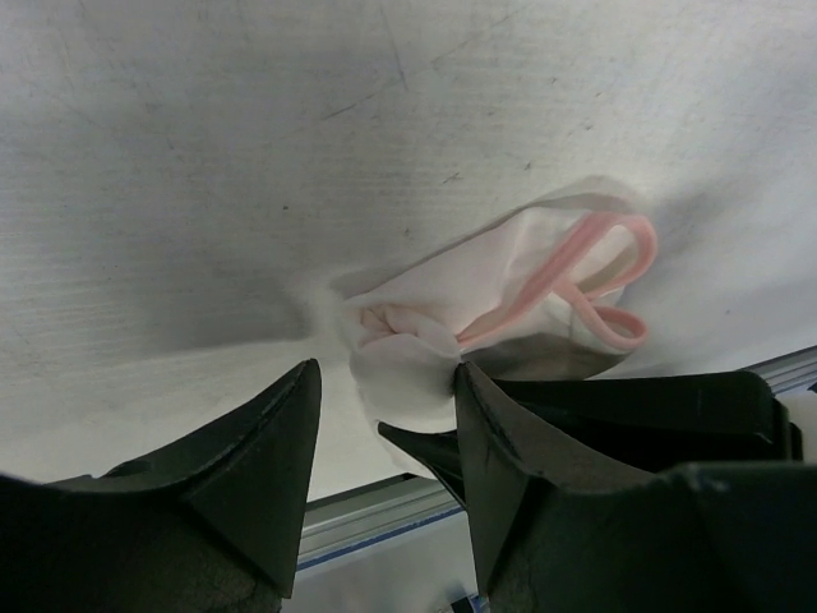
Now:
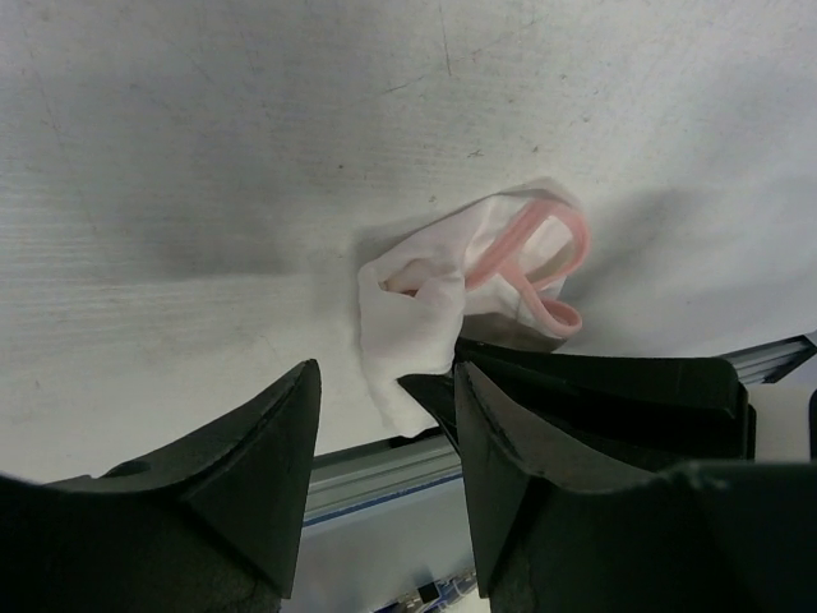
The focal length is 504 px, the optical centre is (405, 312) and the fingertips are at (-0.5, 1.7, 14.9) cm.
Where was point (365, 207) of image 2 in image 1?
[328, 249]
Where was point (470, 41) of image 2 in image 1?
[427, 47]
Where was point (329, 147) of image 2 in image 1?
[266, 187]
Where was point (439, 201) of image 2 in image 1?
[416, 234]
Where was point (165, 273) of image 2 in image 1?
[105, 346]
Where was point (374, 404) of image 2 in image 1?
[381, 443]
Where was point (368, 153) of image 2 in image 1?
[317, 190]
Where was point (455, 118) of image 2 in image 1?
[421, 139]
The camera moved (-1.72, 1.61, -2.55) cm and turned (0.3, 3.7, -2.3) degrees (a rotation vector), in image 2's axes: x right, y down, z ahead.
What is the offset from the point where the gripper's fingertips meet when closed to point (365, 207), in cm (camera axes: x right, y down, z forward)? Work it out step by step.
In image 1: (328, 249)
Lens distortion: small
With the camera's turn undone = (328, 249) rotated by (-0.3, -3.7, 2.3) degrees = (297, 247)
Parallax in x = 297 - 365 = -68 px
Pixels from centre = 297 - 405 = -108 px
Depth = (focal length * move right - pixels from centre * move ahead) / parallax = (504 * (-1.72) - (-108) * (-2.55)) / (-68) = (-866.88 - 275.4) / (-68) = -1142.28 / (-68) = 16.8 cm
Right of the camera = (x - centre x) * depth / focal length = (365 - 405) * 16.8 / 504 = -1.3 cm
Down from the camera = (y - centre y) * depth / focal length = (207 - 312) * 16.8 / 504 = -3.5 cm
Offset = (right, down, depth) - fingertips = (-1.3, -3.5, 16.8) - (-0.5, 1.7, 14.9) = (-0.8, -5.2, 1.9) cm
Is that point where the fingertips would close? no
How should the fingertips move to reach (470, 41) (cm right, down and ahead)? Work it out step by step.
In image 1: (427, 47)
Lens distortion: small
With the camera's turn undone = (427, 47) rotated by (-0.3, -3.7, 2.3) degrees = (405, 51)
Parallax in x = 405 - 470 = -65 px
Pixels from centre = 405 - 405 = 0 px
Depth = (focal length * move right - pixels from centre * move ahead) / parallax = (504 * (-1.72) - 0 * (-2.55)) / (-65) = (-866.88 - 0) / (-65) = -866.88 / (-65) = 13.3 cm
Right of the camera = (x - centre x) * depth / focal length = (470 - 405) * 13.3 / 504 = 1.7 cm
Down from the camera = (y - centre y) * depth / focal length = (41 - 312) * 13.3 / 504 = -7.2 cm
Offset = (right, down, depth) - fingertips = (1.7, -7.2, 13.3) - (-0.5, 1.7, 14.9) = (2.2, -8.9, -1.6) cm
Is that point where the fingertips would close? no
